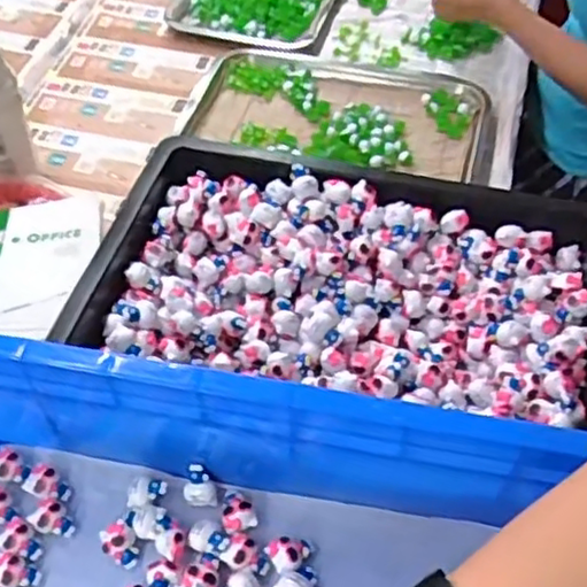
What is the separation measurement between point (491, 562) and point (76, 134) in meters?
0.78

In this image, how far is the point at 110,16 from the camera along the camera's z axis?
1.14 m

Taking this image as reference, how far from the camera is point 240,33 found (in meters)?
1.07

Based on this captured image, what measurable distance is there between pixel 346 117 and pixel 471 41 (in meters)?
0.26

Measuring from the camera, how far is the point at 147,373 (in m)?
0.48

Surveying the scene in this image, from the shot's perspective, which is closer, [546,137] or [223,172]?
[223,172]

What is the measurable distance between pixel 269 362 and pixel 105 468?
16.5 cm

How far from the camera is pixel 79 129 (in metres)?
0.96

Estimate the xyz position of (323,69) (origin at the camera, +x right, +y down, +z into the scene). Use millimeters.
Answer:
(39, -297, 1026)

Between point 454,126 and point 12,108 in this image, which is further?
point 454,126

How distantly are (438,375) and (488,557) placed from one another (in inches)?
11.85

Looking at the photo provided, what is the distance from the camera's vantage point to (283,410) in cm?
47.7

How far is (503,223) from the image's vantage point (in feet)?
2.44

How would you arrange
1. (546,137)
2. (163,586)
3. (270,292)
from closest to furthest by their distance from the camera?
(163,586) → (270,292) → (546,137)

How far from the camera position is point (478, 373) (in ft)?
2.19

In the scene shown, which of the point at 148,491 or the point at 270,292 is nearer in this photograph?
the point at 148,491

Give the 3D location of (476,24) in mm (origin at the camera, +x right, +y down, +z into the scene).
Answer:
(248, -364, 1063)

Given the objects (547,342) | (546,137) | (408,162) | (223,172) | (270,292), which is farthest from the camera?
(546,137)

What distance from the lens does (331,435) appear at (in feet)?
1.60

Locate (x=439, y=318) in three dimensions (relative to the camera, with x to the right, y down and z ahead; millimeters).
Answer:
(138, 25, 708)

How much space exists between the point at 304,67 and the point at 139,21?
11.01 inches

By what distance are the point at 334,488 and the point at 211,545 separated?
0.336 feet

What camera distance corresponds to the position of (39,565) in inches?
21.16
